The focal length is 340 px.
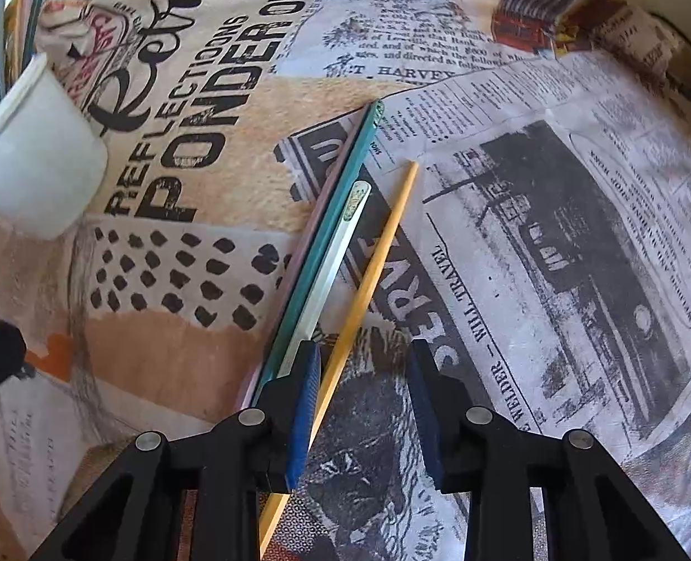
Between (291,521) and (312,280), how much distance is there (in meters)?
0.10

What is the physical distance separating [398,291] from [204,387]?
0.288 ft

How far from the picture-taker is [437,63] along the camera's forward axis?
0.18m

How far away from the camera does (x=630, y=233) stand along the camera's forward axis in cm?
13.3

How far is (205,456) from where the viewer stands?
69 millimetres

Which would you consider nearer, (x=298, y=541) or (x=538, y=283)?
(x=298, y=541)

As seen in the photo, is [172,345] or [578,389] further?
[172,345]

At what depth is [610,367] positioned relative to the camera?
11.4 centimetres

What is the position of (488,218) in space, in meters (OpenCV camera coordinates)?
(0.063, -0.027, 0.140)

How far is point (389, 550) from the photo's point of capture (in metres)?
0.10

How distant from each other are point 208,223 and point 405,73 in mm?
145

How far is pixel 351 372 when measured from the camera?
0.12m

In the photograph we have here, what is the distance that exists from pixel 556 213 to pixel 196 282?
0.17m

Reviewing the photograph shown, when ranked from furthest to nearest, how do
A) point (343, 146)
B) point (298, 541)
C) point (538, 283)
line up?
point (343, 146) → point (538, 283) → point (298, 541)

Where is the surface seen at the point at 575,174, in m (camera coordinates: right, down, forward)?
(0.121, -0.055, 0.146)

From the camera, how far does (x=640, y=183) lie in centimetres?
14.4

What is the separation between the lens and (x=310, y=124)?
0.17m

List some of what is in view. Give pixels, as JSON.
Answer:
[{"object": "cup", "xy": [28, 146]}]
